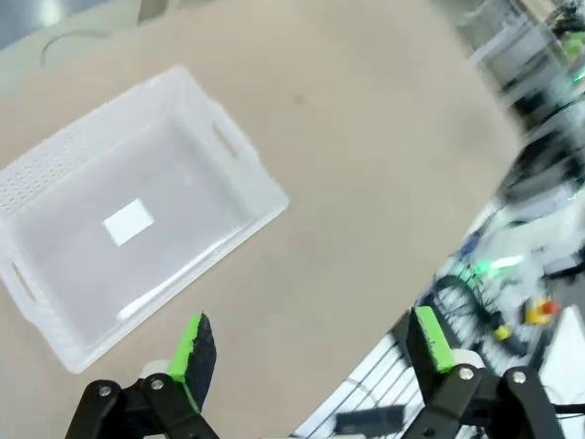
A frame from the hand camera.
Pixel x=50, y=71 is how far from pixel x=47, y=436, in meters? 0.467 m
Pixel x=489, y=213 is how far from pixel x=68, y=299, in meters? 0.946 m
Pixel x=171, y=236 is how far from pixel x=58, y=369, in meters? 0.208 m
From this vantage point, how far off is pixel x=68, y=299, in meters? 0.342 m
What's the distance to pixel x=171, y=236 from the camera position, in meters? 0.410 m
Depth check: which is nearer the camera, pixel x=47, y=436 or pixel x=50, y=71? pixel x=47, y=436
